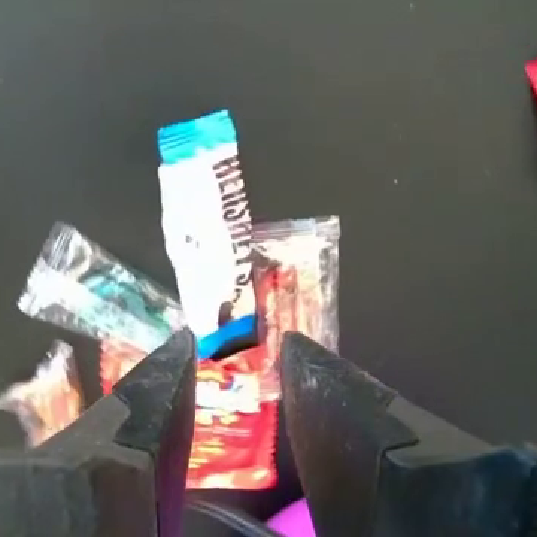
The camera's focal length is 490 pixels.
**Question:** Side offset from my fingertips to the blue-and-white wrapper at (203,211)?
**Answer:** 0.9 centimetres left.

**Question:** How far forward along the approach axis does the blue-and-white wrapper at (203,211) sit relative to the gripper's fingertips?
**Answer:** 8.3 centimetres.

**Question:** How much up or down, in end-effector terms, separates the jaws' aim from the blue-and-white wrapper at (203,211)?
**Answer:** 1.5 centimetres up.

